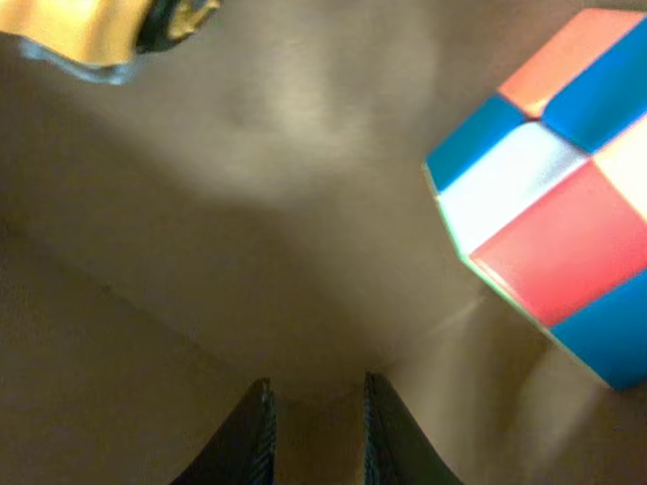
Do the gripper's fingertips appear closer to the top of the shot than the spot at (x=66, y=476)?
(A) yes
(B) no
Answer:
A
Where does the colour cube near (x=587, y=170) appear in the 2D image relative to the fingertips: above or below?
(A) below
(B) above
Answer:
B
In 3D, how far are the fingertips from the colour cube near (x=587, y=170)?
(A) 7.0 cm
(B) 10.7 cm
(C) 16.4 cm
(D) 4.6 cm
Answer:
A
